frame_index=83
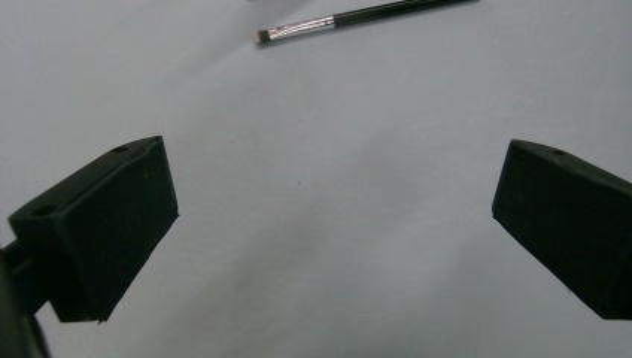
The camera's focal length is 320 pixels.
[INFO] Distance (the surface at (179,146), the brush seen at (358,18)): 13.3cm
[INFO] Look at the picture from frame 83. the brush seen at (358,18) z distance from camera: 20.2cm
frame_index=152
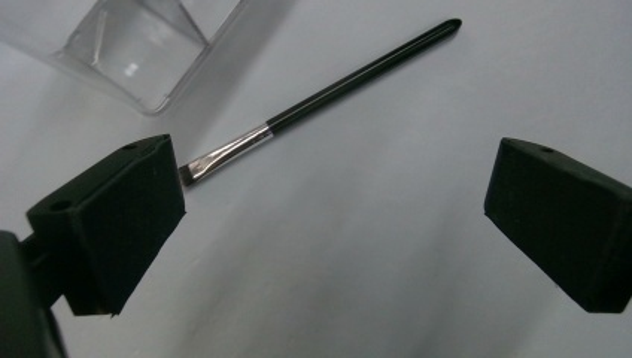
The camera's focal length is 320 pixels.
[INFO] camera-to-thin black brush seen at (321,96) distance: 15.2cm
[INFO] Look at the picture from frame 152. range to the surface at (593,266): 6.4cm
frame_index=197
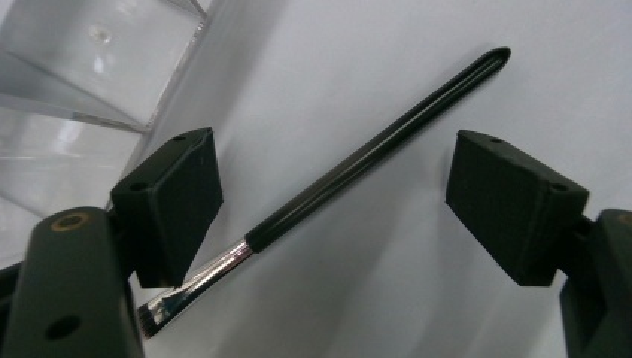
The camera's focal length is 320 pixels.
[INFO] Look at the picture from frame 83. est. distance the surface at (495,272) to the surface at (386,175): 6.8cm
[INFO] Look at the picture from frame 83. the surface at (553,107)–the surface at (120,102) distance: 24.5cm
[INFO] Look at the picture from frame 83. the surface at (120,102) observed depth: 17.9cm
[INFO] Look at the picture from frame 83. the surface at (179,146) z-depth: 17.0cm
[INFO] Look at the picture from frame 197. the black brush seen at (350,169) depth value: 10.5cm
